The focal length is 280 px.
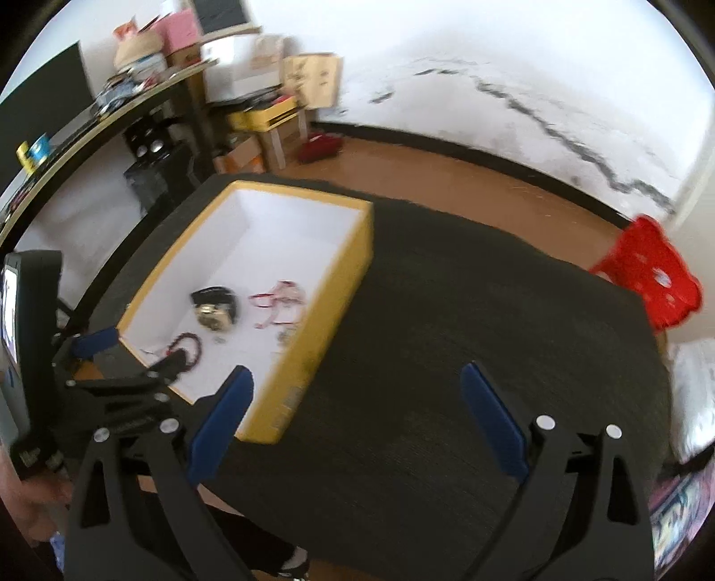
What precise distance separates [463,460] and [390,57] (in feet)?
5.473

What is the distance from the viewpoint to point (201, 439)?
0.065 meters

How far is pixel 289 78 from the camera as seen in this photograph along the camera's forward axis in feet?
3.975

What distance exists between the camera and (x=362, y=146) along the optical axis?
152.7 cm

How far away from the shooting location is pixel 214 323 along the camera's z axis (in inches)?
13.86

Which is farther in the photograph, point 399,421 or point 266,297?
point 266,297

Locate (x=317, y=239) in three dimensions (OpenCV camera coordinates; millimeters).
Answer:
(-69, -89, 449)

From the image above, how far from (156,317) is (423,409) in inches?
15.41

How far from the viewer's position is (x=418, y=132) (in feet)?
4.577

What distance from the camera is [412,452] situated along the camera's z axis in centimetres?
27.9

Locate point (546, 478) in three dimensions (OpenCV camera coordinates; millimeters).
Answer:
(48, 48, 45)

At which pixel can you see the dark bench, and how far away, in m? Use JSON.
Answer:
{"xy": [469, 322], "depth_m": 0.369}

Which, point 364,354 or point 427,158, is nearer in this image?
point 364,354

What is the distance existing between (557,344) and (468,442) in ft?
0.687

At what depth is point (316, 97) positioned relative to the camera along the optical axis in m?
1.261

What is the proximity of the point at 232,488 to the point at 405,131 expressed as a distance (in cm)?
174.0

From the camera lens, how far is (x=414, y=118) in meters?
1.332

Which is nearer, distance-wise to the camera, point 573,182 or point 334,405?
point 334,405
